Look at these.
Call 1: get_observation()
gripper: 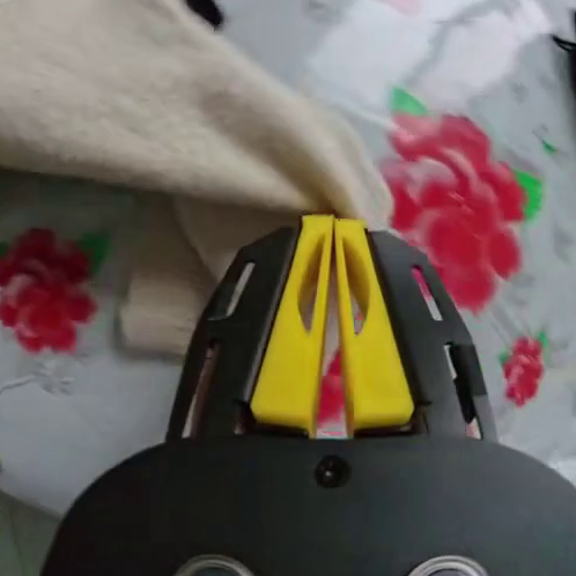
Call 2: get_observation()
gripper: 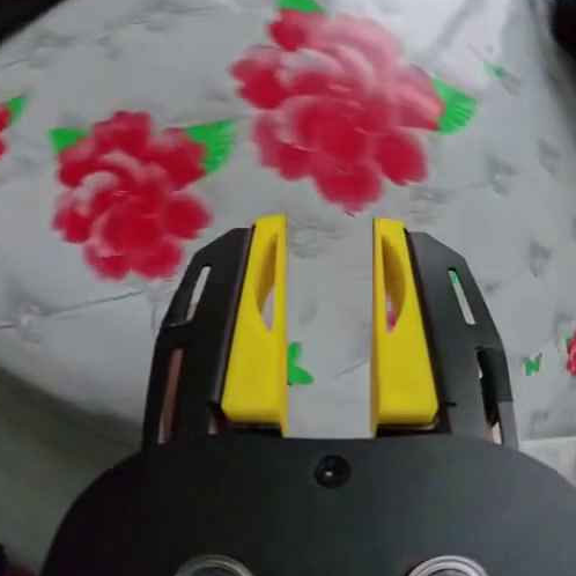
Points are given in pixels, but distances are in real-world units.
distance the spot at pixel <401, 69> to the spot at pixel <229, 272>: 25cm
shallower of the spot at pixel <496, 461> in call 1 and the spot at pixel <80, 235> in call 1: The spot at pixel <496, 461> in call 1
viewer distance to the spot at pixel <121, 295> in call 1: 18cm
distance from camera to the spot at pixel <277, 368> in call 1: 8cm
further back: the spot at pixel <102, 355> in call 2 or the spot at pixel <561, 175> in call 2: The spot at pixel <561, 175> in call 2
